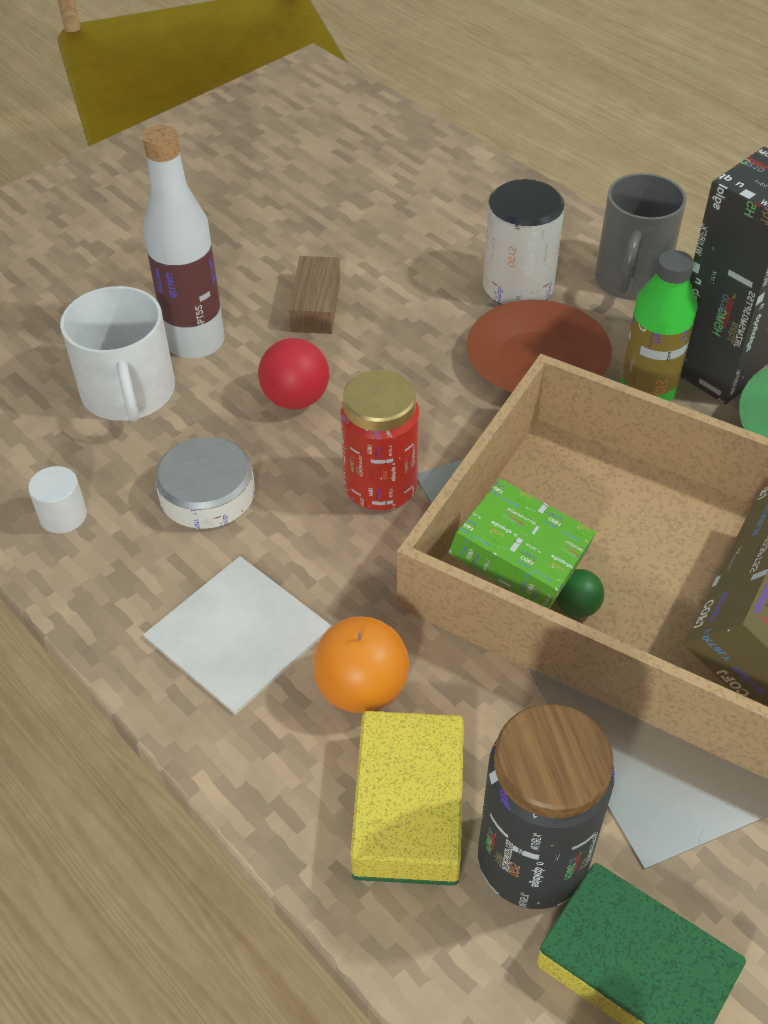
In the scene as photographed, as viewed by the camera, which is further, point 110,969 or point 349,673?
point 110,969

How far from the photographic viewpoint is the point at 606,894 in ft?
2.58

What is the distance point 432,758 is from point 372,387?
312mm

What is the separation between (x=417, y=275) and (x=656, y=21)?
2.02 m

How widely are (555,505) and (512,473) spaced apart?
0.170 ft

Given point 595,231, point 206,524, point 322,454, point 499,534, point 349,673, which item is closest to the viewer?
point 349,673

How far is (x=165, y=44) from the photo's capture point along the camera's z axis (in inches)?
77.37

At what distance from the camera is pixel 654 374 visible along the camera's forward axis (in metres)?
1.09

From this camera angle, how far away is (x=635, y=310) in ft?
3.50

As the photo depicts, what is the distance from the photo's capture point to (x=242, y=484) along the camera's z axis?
102.1 centimetres

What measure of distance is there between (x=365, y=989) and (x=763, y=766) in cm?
32.8

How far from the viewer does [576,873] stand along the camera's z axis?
0.78m

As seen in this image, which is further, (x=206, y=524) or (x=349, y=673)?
(x=206, y=524)

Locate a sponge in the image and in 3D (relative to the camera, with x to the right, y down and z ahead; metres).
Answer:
[637, 956], at (0.163, 0.285, 0.761)

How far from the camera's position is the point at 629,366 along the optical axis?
1105 millimetres

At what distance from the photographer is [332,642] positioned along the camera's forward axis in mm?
881

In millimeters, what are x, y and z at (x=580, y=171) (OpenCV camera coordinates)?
(417, -722, 2513)

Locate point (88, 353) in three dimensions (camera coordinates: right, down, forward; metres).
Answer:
(-0.264, -0.142, 1.058)

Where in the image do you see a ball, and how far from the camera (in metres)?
(581, 594), 0.938 metres
